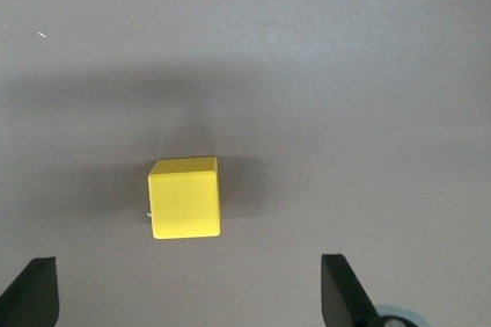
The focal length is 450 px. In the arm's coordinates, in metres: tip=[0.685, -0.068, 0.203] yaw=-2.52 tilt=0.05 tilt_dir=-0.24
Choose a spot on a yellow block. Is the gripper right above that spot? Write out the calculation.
Yellow block: pixel (184, 184)
Spot straight below the gripper: (210, 164)
Gap right in the picture ≈ -0.017 m
Gap up in the picture ≈ -0.012 m
Picture right, in the arm's axes = (cos(yaw), sin(yaw)) = (cos(-2.52), sin(-2.52)) = (-0.813, -0.582)
Picture up, in the arm's axes = (-sin(yaw), cos(yaw)) = (0.582, -0.813)
Move = gap right × picture right + gap up × picture up = -0.017 × (-0.813, -0.582) + (-0.012) × (0.582, -0.813) = (0.007, 0.020) m
Target = tip + move = (0.685, -0.068) + (0.007, 0.020) = (0.692, -0.048) m
Distance to move = √(0.007² + 0.020²) = 0.021 m
Lined up (within 0.02 m)? 0.021 ≥ 0.02, so no
